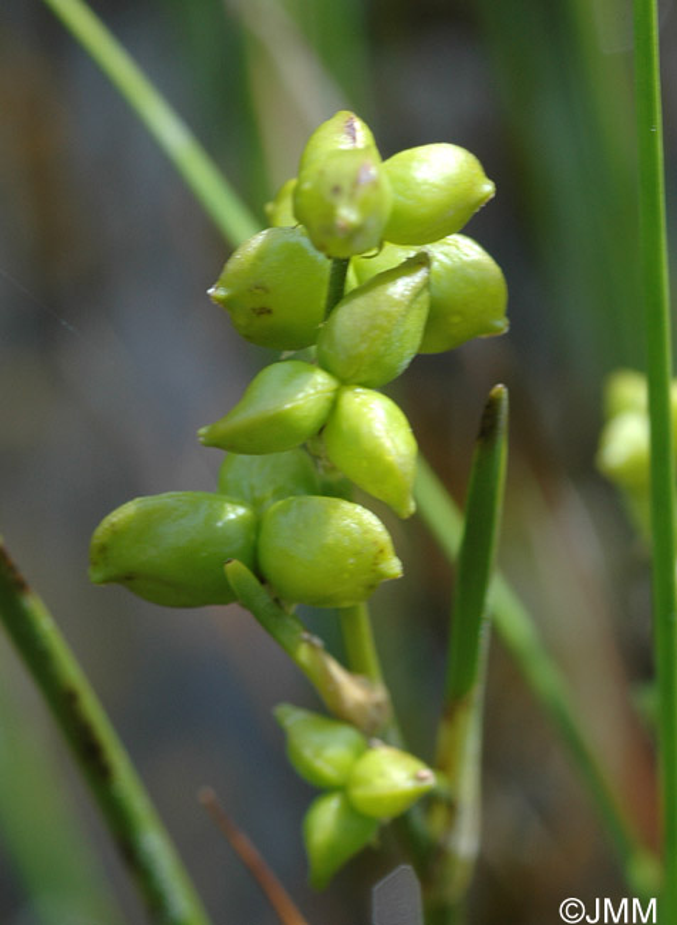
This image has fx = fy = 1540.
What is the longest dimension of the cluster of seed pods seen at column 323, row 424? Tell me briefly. I'd guess 2.8 cm.
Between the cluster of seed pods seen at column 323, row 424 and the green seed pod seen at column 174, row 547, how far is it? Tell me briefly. Somewhere around 0.7 cm.
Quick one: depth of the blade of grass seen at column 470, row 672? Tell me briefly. Looks like 6.5 cm.
